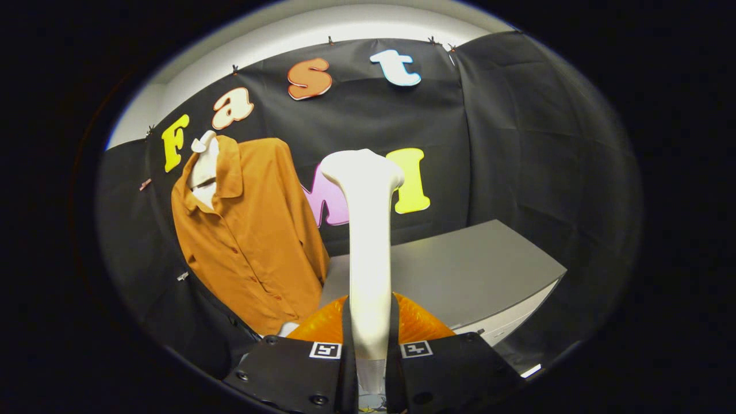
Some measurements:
> Please give distance of the orange button-up shirt at <253, 236> from the point at <491, 253>. Reply in plain English.
0.547m
> What is the Euclidean distance between the point at <433, 108> and the point at <337, 246>? Reply in plain English.
Roughly 0.866m in a straight line.
> The grey table at <460, 271> or the white garment steamer at <368, 242>: which one is farther away from the camera? Reply in plain English.
The grey table.
